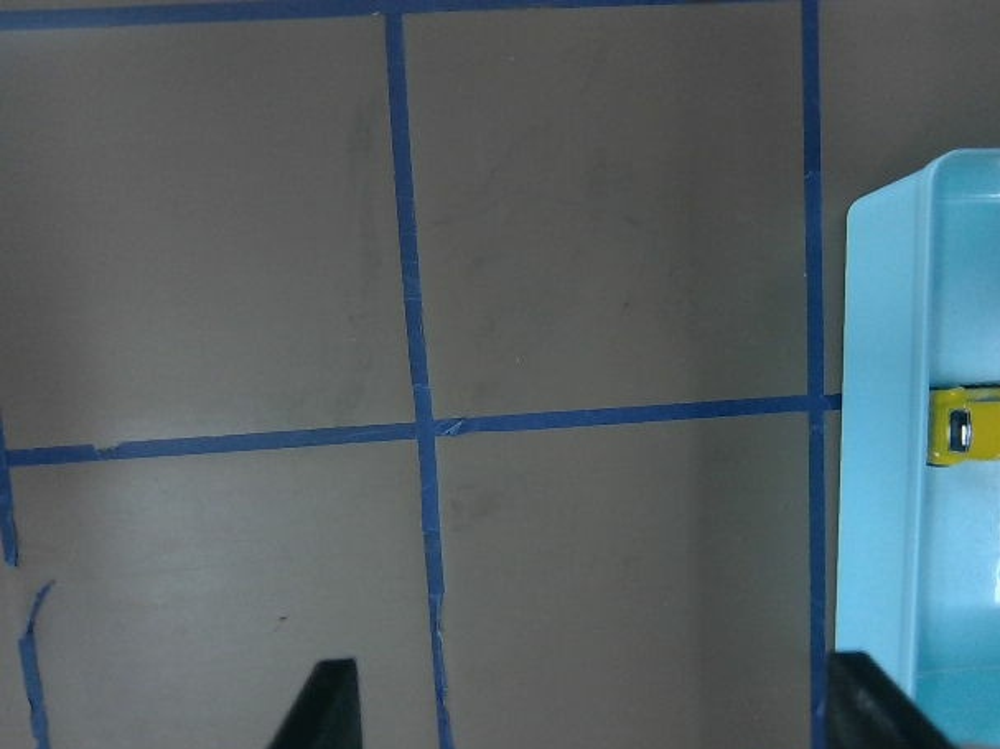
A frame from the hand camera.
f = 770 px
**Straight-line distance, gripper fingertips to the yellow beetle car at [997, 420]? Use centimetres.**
37.9 cm

